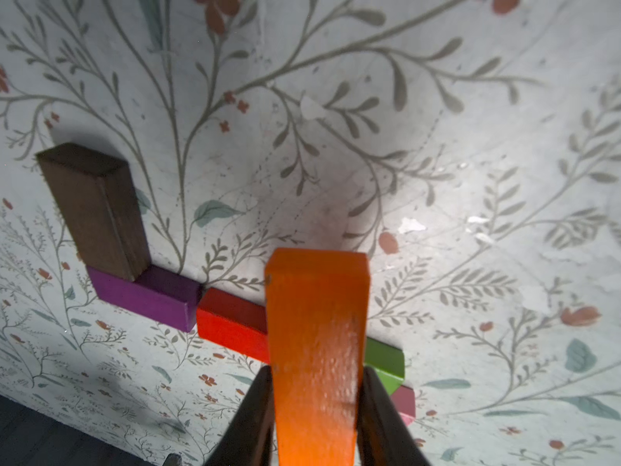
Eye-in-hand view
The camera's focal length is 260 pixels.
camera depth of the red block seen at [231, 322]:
5.8 in
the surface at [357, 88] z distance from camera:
3.1 in
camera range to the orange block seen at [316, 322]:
2.9 in
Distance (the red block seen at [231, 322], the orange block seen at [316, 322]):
3.5 in
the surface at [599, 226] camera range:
3.2 in
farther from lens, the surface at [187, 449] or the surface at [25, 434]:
the surface at [25, 434]
